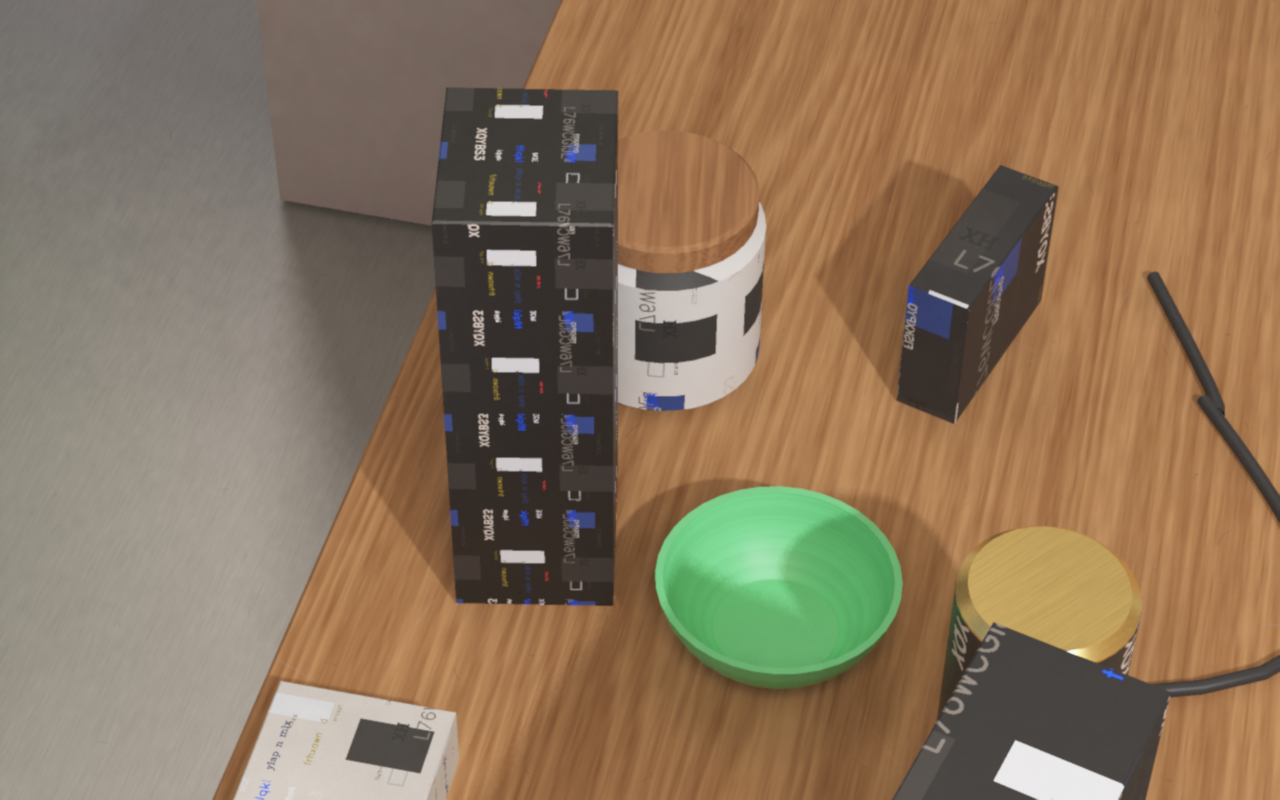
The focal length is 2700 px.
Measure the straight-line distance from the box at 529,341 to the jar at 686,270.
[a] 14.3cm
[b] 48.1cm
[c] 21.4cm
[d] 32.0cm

[a]

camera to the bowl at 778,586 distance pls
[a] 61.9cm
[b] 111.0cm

[b]

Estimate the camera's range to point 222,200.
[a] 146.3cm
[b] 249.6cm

[b]

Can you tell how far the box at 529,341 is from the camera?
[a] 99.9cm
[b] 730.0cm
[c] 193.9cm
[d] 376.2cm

[a]

